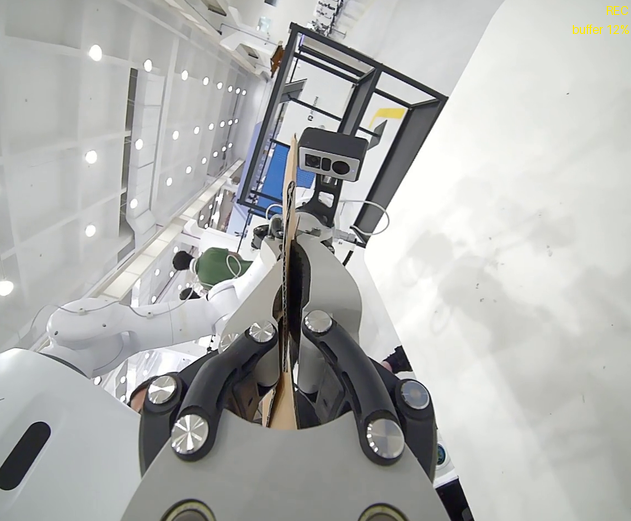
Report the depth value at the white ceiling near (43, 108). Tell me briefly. The depth is 2.36 metres.
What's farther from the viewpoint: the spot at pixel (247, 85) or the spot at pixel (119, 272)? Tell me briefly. I think the spot at pixel (247, 85).
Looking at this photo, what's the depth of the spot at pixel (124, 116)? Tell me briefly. 3.49 metres or so.
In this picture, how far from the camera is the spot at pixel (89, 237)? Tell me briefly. It's 3.56 metres away.
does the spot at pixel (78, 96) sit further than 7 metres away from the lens No.
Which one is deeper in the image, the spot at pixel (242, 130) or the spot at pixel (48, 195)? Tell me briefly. Farther: the spot at pixel (242, 130)
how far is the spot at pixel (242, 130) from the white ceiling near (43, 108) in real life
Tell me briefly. Roughly 3.72 metres in a straight line.
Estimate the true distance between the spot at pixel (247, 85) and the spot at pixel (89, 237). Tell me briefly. Straight line: 4.26 metres.
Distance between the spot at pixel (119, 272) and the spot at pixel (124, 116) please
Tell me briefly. ~2.47 metres
